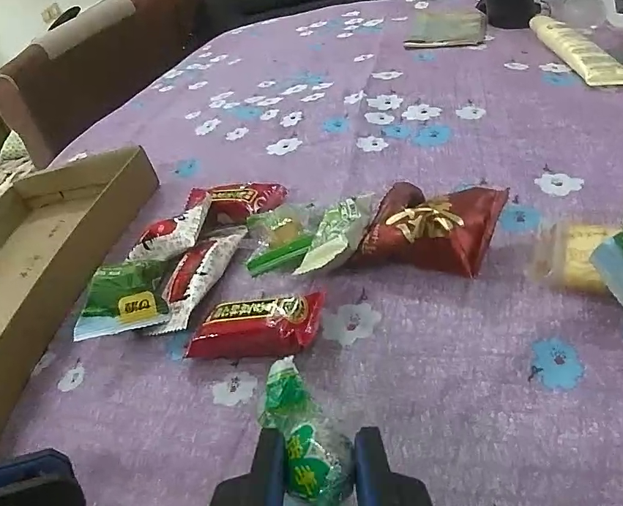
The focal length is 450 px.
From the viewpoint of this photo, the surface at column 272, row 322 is 0.175 metres away.
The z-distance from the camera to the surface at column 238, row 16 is 1.484 metres.
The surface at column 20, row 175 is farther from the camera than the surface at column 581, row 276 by 1.748 metres.
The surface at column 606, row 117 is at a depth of 0.247 metres.
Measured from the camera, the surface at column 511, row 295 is 0.172 metres away.
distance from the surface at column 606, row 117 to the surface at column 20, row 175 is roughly 2.365 metres
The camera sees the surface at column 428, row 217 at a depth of 0.178 metres.
